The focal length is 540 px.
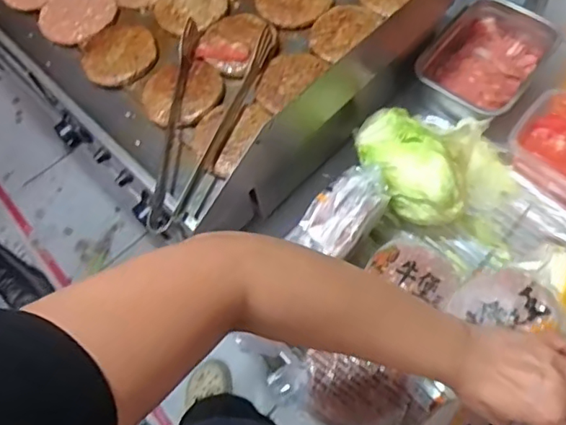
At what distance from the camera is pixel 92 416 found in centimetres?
24.1

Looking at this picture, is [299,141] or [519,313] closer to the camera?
[519,313]

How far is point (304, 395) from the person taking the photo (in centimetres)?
60.2

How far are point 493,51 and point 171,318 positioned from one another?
0.699 meters

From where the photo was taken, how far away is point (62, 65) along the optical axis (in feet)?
2.352

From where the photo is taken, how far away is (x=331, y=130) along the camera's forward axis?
0.721 metres

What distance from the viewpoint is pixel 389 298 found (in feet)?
1.310

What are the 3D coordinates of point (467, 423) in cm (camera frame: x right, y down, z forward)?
(18.1, 20.2, 55.5)

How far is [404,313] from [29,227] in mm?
1411

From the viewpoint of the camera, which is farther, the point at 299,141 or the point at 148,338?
the point at 299,141

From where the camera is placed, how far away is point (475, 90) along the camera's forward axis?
0.763m

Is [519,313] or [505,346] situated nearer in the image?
[505,346]

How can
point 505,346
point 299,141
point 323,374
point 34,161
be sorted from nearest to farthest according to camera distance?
point 505,346 → point 323,374 → point 299,141 → point 34,161

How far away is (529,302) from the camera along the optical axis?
51.0 centimetres

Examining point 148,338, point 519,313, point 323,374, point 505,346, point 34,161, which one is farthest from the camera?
point 34,161

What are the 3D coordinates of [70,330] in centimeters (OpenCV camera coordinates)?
(-9.2, 4.9, 25.2)

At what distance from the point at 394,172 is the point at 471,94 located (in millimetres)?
223

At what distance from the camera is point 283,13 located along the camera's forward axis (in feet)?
2.260

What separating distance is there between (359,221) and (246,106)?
7.42 inches

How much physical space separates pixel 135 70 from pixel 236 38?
5.26 inches

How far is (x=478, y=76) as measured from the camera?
771 mm

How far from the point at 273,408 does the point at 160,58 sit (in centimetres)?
92.1

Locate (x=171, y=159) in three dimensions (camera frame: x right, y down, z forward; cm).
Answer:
(-12.7, -6.4, 63.2)
